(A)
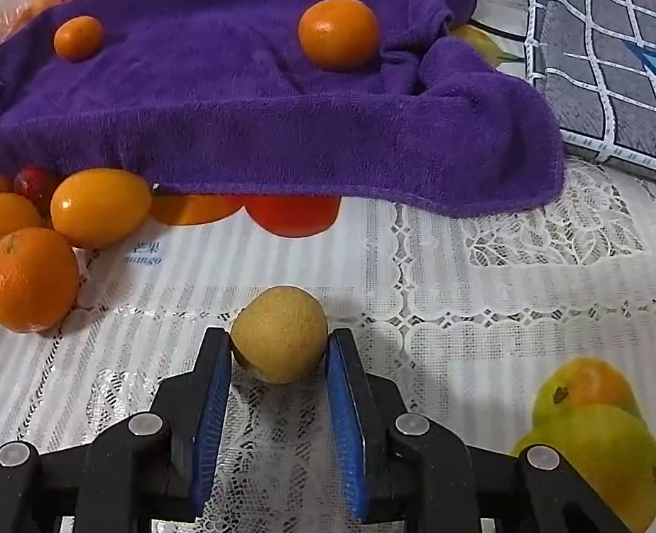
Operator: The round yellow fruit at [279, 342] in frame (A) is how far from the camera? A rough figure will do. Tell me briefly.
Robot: Somewhere near 11 cm.
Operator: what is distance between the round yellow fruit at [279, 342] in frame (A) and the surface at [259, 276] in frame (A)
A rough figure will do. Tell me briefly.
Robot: Just about 5 cm.
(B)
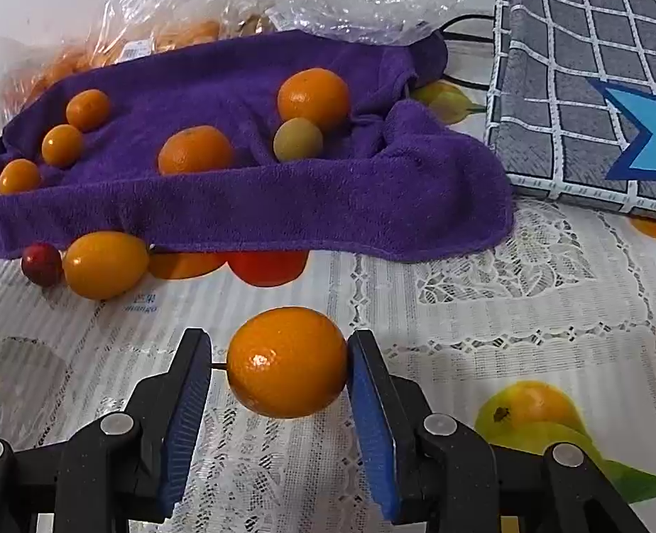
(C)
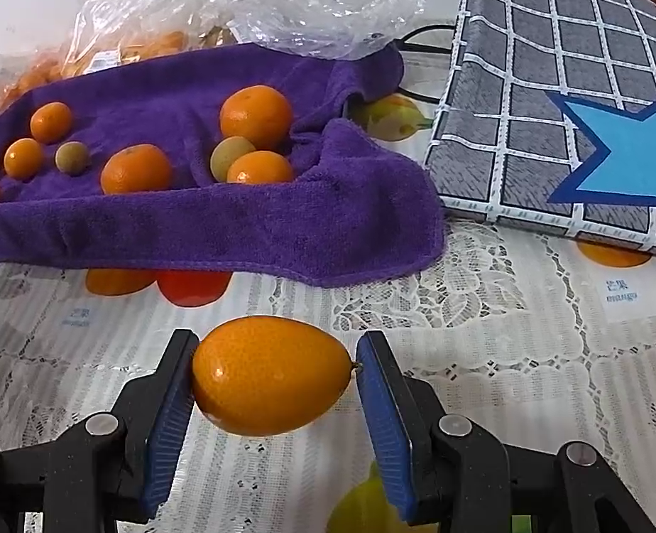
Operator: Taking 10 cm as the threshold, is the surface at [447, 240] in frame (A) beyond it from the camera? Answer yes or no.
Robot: Yes.
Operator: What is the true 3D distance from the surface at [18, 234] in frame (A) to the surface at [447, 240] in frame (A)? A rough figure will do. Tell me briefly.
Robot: Close to 16 cm.
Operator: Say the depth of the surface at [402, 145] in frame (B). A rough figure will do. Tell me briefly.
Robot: Close to 17 cm.
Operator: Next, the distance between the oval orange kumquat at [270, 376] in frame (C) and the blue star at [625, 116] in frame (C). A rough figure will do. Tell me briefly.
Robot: roughly 26 cm
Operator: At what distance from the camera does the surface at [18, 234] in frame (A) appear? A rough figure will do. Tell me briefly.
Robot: Close to 13 cm.
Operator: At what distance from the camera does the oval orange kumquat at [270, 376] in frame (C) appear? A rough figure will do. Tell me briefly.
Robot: Close to 10 cm.
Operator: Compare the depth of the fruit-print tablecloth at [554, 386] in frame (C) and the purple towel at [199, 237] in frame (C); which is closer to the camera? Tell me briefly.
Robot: That's the fruit-print tablecloth.
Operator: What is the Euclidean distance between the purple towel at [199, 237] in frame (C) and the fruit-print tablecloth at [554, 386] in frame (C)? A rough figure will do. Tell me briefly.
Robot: The distance is about 16 cm.
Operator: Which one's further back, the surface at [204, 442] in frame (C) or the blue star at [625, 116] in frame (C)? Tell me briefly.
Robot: the blue star at [625, 116] in frame (C)
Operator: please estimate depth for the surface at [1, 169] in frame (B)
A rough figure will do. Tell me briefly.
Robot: Approximately 27 cm.
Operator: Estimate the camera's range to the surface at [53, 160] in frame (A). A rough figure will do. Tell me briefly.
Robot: Maybe 17 cm.
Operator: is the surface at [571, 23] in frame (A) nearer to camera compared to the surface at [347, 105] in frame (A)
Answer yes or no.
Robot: No.
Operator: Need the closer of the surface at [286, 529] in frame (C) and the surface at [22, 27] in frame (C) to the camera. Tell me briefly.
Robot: The surface at [286, 529] in frame (C) is closest.
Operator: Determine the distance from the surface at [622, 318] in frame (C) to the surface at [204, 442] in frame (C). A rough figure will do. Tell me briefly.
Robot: It's about 17 cm.
